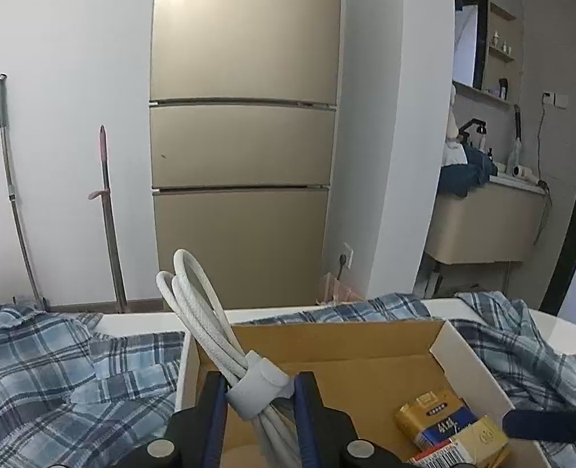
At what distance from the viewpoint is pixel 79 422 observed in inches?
7.68

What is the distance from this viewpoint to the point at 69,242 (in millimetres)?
1370

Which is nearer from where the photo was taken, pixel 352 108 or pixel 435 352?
pixel 435 352

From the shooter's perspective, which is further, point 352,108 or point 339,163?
point 339,163

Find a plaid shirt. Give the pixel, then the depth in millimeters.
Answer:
(3,391), 181 millimeters

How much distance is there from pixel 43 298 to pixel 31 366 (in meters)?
1.548

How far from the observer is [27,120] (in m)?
1.135

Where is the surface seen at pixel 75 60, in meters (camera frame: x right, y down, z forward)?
(-0.834, -0.757, 1.122)

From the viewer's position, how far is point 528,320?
14.25 inches

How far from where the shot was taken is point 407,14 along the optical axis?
101.3cm

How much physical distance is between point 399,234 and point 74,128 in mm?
1382

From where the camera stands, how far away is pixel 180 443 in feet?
0.241

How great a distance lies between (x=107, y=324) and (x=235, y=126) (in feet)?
2.371

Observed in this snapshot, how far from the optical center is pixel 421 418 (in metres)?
0.222

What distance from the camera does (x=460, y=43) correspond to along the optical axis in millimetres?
1644

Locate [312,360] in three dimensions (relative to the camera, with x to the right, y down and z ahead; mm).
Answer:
(23, 110, 296)

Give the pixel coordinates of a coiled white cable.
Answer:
[255,391]

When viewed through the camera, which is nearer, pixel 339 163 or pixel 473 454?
pixel 473 454

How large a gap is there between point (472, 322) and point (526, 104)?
208.8cm
